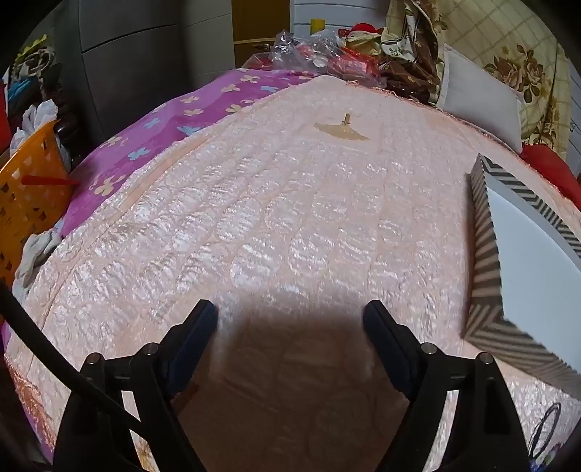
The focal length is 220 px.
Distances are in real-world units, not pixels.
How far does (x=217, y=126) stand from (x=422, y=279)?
26.4cm

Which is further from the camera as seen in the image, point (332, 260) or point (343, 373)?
point (332, 260)

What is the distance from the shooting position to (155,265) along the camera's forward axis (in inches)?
5.08

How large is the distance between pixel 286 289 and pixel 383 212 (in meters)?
0.098

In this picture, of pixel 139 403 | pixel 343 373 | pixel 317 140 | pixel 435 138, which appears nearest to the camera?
pixel 139 403

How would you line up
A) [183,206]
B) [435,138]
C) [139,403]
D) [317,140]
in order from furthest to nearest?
[435,138] > [317,140] > [183,206] > [139,403]

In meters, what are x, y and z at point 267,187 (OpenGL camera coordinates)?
(-0.018, 0.045, -0.173)

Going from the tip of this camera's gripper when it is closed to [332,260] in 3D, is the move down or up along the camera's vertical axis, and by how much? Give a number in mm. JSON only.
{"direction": "up", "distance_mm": 24}

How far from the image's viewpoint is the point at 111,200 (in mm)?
154

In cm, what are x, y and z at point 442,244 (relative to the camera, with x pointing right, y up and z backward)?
(11.9, -0.1, -14.6)

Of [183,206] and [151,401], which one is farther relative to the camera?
[183,206]

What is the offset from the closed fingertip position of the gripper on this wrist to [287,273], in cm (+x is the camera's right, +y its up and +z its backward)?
(-0.2, 1.8, 0.0)

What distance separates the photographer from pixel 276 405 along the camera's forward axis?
87 mm

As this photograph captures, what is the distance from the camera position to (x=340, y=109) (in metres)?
0.284

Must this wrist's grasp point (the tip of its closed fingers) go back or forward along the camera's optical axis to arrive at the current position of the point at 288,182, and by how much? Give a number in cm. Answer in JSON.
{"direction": "forward", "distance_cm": 4.7}

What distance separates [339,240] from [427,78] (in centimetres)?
77.8

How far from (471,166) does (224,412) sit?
1.249 feet

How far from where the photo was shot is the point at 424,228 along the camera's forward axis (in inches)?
6.09

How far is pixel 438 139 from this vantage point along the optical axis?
26.1cm

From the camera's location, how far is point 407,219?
16.0 centimetres

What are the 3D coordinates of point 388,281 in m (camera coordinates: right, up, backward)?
(0.061, -0.023, -0.128)

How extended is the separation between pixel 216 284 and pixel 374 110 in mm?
345

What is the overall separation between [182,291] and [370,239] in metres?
0.126

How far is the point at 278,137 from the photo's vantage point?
0.222 meters

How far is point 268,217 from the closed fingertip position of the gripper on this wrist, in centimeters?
6.1

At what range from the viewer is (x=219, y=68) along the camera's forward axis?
1000 mm

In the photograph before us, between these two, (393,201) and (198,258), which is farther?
(393,201)
